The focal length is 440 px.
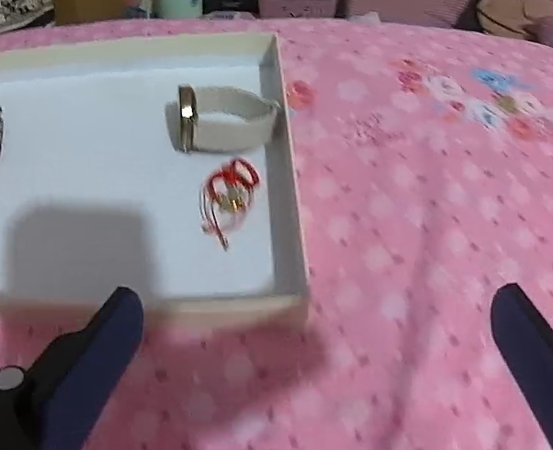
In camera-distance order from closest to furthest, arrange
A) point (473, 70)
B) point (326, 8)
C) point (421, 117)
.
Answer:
point (421, 117)
point (473, 70)
point (326, 8)

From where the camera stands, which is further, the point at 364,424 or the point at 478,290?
the point at 478,290

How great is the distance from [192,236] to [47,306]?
3.95 inches

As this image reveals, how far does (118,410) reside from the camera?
203mm

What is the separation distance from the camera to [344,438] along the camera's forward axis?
19.8cm

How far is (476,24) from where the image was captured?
0.835 meters

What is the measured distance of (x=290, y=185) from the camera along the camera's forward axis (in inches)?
10.04

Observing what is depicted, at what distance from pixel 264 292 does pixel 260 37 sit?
219 millimetres

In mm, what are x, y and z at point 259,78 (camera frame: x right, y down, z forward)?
(-15, -124, 357)

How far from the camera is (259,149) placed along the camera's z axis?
307 millimetres

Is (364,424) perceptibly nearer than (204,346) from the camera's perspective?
Yes

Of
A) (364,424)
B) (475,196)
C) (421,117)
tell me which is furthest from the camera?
(421,117)

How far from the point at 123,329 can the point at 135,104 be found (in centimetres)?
27.5

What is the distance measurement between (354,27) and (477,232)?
256mm

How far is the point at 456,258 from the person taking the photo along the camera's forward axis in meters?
0.250

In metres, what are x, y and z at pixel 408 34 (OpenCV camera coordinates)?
(0.136, -0.195, 0.403)

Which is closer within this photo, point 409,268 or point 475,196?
point 409,268

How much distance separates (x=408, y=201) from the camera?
275 millimetres

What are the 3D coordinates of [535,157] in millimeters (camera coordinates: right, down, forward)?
(207, -48, 301)

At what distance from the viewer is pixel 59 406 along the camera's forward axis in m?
0.072

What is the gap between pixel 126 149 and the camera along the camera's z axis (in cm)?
30.5

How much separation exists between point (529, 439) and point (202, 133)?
0.271 metres

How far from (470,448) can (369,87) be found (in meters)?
0.279
